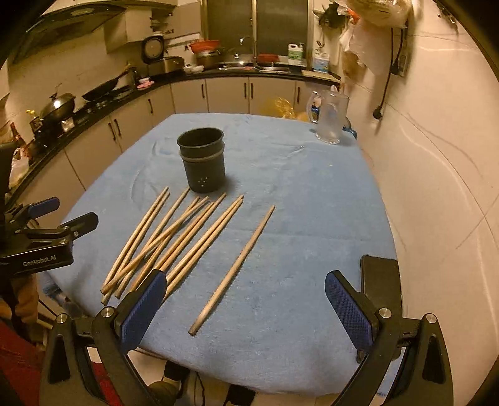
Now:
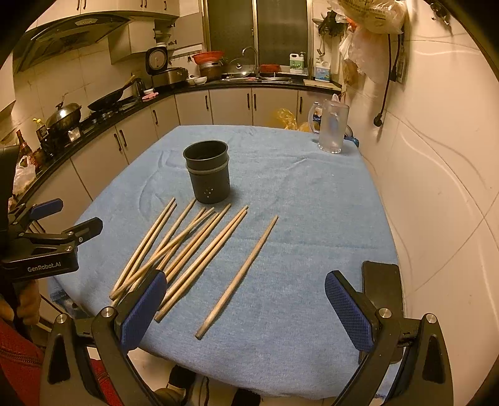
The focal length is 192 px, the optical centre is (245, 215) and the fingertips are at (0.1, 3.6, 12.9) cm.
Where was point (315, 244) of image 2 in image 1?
[313, 235]
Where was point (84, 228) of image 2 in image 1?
[80, 223]
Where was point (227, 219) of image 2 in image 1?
[222, 209]
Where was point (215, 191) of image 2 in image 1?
[210, 180]
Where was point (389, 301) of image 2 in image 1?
[388, 297]
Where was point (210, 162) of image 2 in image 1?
[204, 150]
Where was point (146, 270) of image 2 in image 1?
[138, 262]
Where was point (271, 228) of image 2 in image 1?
[267, 218]
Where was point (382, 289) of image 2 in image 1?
[381, 284]
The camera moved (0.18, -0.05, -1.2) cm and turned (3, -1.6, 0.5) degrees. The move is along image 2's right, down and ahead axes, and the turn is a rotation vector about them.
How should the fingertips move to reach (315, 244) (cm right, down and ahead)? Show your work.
Match in image 1: (313, 235)
Lens distortion: small
Corrected for the turn = (313, 235) rotated by (-3, 1.6, -0.5) degrees = (320, 245)
Shift in x = 320 - 315 = 5 px, too small to triangulate
Depth ≈ 29.3 cm
Right of the camera ≈ 11.3 cm
Down from the camera ≈ 4.7 cm
From the fingertips = (right, down, depth) - fingertips = (11.3, 4.7, 29.3) - (0.1, 3.6, 12.9) = (11.2, 1.1, 16.4) cm
Between the fingers? no
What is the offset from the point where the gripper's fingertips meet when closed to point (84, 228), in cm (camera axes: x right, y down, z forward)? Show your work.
Match in image 1: (80, 223)
Lens distortion: too large to triangulate
Depth ≈ 13.9 cm
Right of the camera ≈ -15.9 cm
Down from the camera ≈ 1.3 cm
From the fingertips = (right, down, depth) - fingertips = (-15.9, 1.3, 13.9) - (0.1, 3.6, 12.9) = (-16.0, -2.3, 1.0) cm
Between the fingers? no
